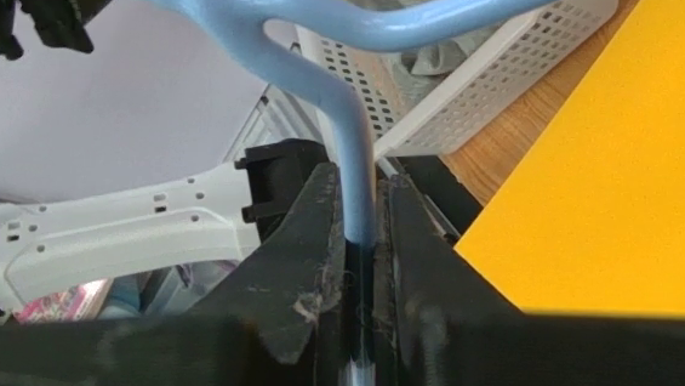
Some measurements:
Question: Tell me the distance between the camera and the spot at [572, 130]. I need it in inches. Number only.
Answer: 17.1

Question: how much further is the spot at [245, 216] than the spot at [457, 289] from the cam
I need it in inches. Number only.
Answer: 19.1

Question: Tell me the distance from the viewpoint to the spot at [552, 163]. I need it in inches. Number only.
Answer: 17.3

Question: How far is the spot at [60, 136] from me, looking through this camera (inches)? Number only.
Answer: 34.3

